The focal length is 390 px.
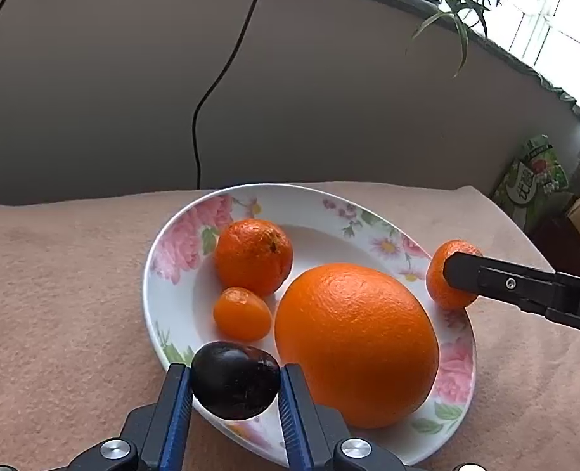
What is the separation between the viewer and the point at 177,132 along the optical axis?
1.267ft

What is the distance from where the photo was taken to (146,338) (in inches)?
6.88

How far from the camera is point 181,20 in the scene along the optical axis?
31.3 centimetres

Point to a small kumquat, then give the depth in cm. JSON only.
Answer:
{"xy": [241, 314], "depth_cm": 17.7}

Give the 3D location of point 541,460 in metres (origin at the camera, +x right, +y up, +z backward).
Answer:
(0.166, -0.132, -0.177)

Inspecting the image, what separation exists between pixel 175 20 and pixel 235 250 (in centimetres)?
25.1

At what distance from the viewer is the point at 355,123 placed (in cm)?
49.5

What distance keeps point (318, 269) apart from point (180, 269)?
2.68 inches

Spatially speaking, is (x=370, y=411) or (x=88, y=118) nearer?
(x=370, y=411)

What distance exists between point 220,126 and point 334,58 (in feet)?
0.50

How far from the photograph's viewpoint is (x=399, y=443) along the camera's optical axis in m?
0.14

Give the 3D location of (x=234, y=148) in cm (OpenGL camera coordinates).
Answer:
(-6.0, 9.9, -43.2)

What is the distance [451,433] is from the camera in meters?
0.15

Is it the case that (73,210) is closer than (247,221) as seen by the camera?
No

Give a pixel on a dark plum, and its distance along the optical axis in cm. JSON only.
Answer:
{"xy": [237, 380], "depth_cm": 10.3}

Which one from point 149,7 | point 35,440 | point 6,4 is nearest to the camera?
point 35,440

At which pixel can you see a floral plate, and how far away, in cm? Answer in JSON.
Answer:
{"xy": [174, 260], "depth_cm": 18.4}

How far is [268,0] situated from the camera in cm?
33.9

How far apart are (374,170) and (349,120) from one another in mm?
107

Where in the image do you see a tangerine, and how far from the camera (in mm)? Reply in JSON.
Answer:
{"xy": [253, 257], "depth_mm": 189}

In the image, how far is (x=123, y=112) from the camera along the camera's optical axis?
34.2 cm
